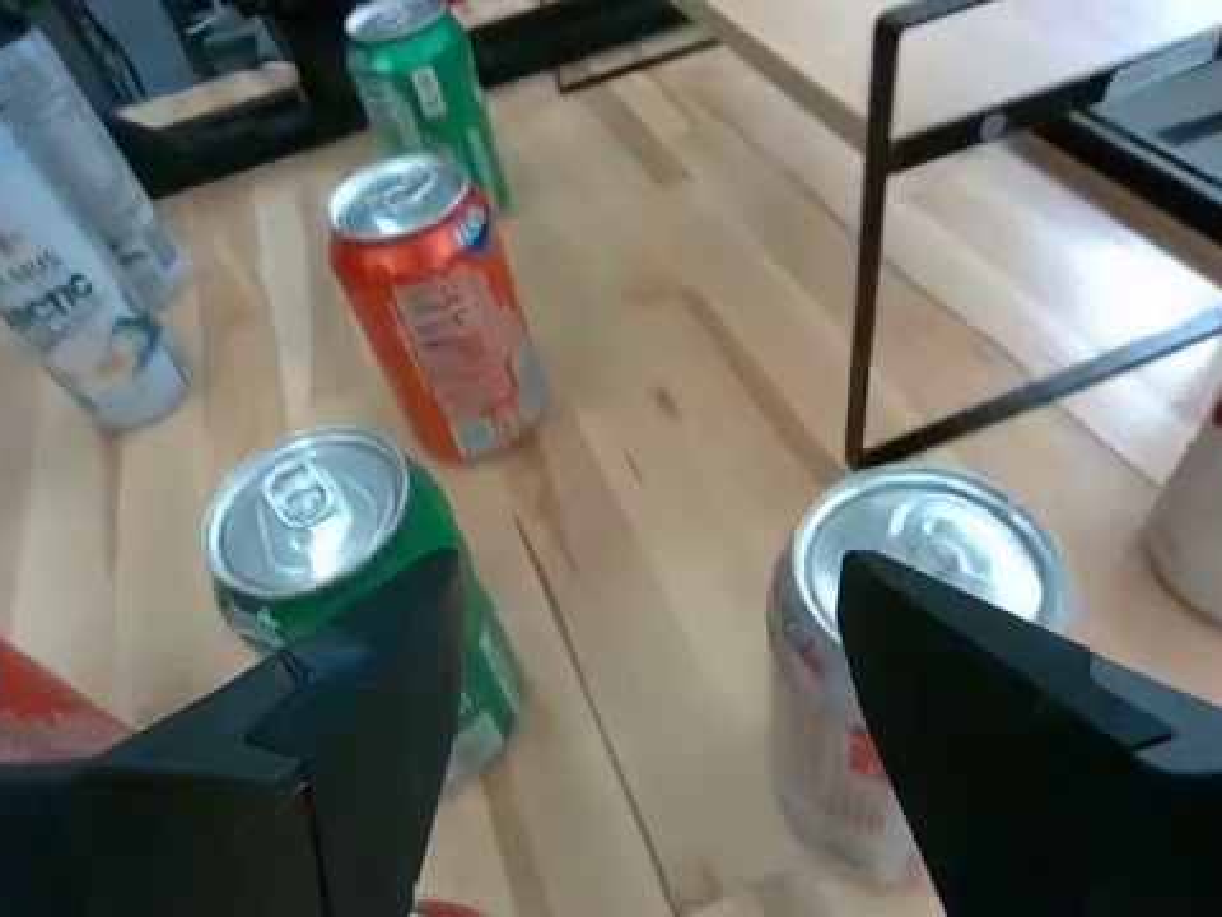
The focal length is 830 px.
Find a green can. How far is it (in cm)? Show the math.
Position in the image: (411, 62)
Edges: (371, 123), (482, 94)
Size in the image = sqrt((482 - 371)**2 + (123 - 94)**2) = 115 px
Actual size ~ 6.1 cm
Depth = focal length * actual size / size in the image = 830 * 6.1 / 115 = 44.0 cm
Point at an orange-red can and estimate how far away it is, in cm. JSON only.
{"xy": [416, 245], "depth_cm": 29.2}
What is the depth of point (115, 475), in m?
0.412
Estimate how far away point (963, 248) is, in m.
0.420
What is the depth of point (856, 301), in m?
0.280
